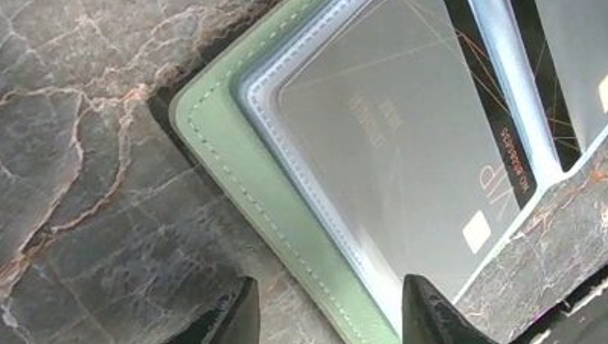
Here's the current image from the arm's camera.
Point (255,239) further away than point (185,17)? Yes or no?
Yes
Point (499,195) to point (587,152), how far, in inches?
1.5 in
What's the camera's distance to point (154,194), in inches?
5.2 in
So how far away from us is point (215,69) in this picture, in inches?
5.1 in
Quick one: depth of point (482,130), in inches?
6.6 in
